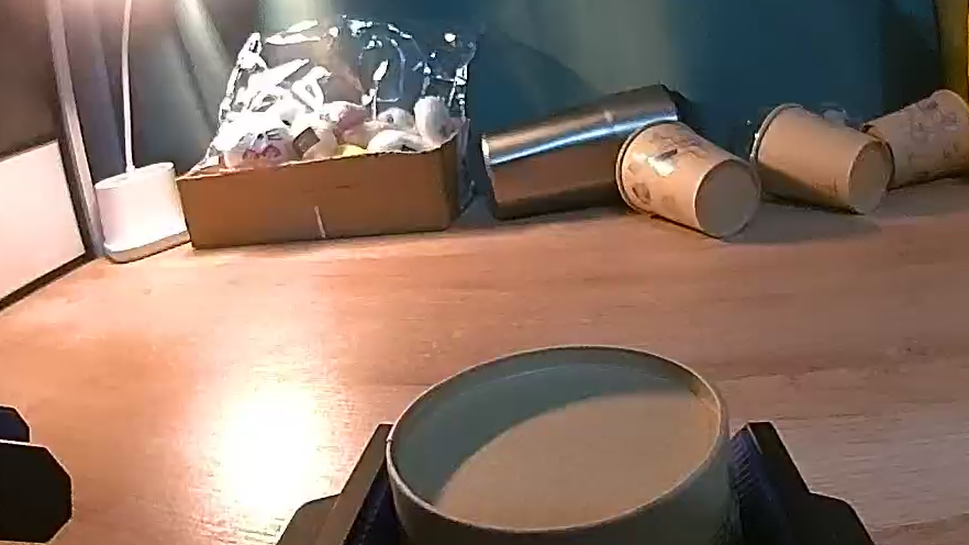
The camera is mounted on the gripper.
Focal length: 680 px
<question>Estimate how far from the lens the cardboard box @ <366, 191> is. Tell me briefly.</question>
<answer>That's 51.8 cm.</answer>
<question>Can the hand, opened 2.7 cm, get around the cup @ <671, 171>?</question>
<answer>No</answer>
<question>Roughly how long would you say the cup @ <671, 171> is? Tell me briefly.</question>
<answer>Around 10.2 cm long.</answer>
